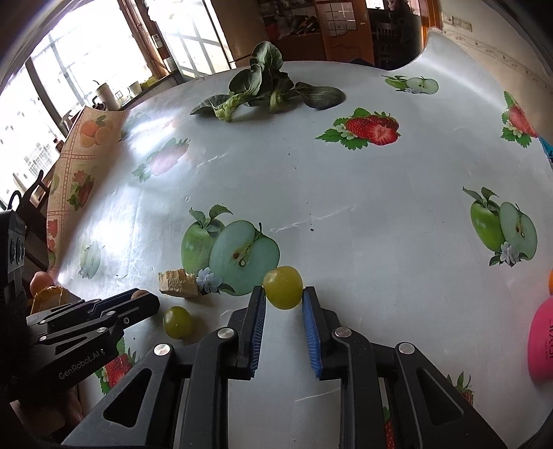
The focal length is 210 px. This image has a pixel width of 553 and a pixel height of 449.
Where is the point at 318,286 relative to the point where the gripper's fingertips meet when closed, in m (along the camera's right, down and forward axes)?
(0.023, -0.003, 0.010)

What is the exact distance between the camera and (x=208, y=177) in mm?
208

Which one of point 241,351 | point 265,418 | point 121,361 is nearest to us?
point 241,351

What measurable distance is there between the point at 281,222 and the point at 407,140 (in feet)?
0.52

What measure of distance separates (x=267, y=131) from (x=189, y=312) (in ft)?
0.67

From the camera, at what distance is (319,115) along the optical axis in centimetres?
22.1

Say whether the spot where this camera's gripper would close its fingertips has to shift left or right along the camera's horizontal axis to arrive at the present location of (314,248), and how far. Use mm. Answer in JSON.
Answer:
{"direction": "right", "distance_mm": 22}

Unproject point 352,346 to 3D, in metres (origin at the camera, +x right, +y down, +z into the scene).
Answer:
(0.026, 0.040, 0.068)

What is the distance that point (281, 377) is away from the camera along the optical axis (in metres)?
0.11

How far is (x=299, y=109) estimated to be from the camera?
234 mm

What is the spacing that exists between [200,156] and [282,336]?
21.2 cm

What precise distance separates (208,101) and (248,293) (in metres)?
0.30

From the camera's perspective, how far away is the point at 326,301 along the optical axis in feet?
0.43

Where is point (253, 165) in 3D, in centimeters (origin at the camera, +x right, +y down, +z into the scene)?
(-2.9, -7.2, 20.4)

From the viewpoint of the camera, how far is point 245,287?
0.15 metres

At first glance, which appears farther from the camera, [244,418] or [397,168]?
[397,168]

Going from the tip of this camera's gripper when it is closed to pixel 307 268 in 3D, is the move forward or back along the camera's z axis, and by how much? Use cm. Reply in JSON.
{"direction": "forward", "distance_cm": 1.9}

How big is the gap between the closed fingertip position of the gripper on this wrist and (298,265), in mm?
29

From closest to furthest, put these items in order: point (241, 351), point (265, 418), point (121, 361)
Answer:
point (241, 351) → point (265, 418) → point (121, 361)

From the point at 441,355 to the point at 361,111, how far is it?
0.838 ft

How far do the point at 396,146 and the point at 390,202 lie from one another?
0.234 feet

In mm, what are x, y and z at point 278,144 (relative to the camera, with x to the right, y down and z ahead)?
(-4, -98, 211)

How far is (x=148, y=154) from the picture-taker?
0.842 ft

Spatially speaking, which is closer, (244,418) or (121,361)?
(244,418)

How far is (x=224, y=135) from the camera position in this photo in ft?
0.78

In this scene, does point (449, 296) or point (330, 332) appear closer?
point (330, 332)

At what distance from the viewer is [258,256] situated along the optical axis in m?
0.16
